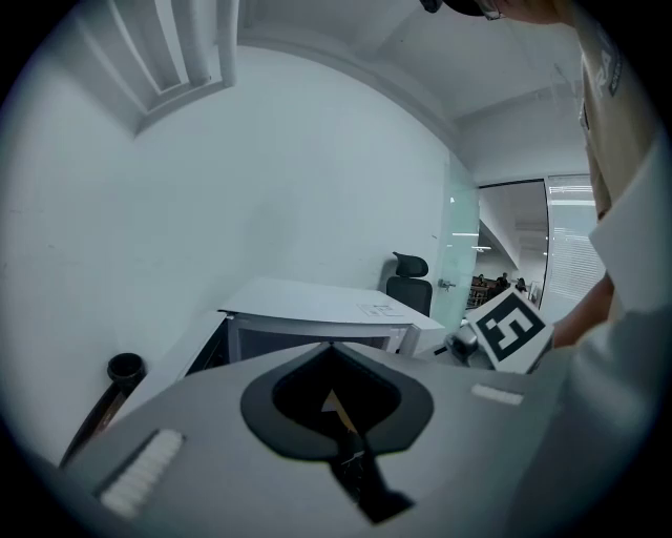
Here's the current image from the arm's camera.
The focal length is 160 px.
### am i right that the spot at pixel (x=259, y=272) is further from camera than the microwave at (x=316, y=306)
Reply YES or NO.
YES.

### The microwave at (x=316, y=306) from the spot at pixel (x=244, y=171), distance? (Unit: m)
Just about 0.783 m.

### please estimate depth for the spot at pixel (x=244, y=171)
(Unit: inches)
Roughly 26.0 in from the viewpoint.

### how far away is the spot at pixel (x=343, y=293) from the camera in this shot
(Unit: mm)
Roughly 451 mm from the viewpoint.

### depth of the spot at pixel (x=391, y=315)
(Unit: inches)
12.5 in from the camera.

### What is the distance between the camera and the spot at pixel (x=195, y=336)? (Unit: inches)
Roughly 5.3 in from the viewpoint.

